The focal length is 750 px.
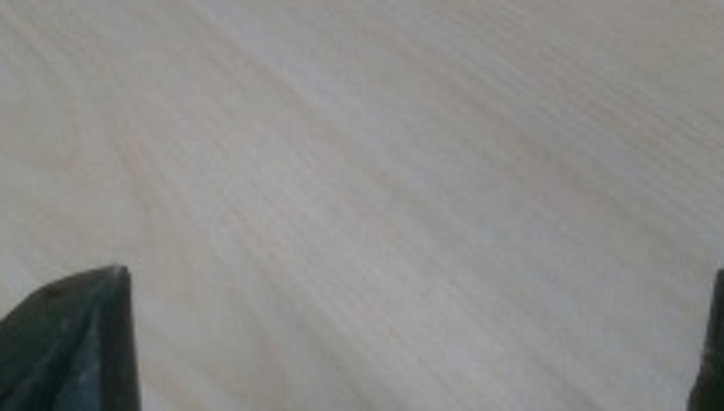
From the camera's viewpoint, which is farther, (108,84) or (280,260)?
(108,84)

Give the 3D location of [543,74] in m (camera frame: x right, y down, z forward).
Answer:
(0.039, -0.028, 0.164)

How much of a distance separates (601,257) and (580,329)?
15 mm

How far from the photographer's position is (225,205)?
0.506ft

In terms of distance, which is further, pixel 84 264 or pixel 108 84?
pixel 108 84

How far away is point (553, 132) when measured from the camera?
0.512 feet

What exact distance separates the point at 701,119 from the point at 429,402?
0.081 m

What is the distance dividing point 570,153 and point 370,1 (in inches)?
2.45

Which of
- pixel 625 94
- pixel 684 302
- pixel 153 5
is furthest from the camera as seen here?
pixel 153 5

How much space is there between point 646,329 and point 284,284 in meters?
0.066

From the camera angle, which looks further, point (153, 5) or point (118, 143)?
point (153, 5)

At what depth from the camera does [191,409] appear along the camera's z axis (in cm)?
13.2

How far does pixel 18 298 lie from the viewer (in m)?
0.146

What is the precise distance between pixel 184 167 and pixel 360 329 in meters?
0.054

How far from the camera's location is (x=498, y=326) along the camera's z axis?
13.4 centimetres

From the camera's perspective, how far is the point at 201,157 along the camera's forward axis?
0.531 feet

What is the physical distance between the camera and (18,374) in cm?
6.8

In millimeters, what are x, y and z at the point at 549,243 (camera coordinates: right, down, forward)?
(35, 7, 142)

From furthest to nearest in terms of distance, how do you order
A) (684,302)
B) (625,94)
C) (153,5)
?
(153,5) → (625,94) → (684,302)

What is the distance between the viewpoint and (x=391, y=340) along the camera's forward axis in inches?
5.31

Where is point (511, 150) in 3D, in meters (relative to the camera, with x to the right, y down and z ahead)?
(0.030, -0.011, 0.155)

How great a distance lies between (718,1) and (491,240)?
80 mm

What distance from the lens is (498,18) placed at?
17.4 cm
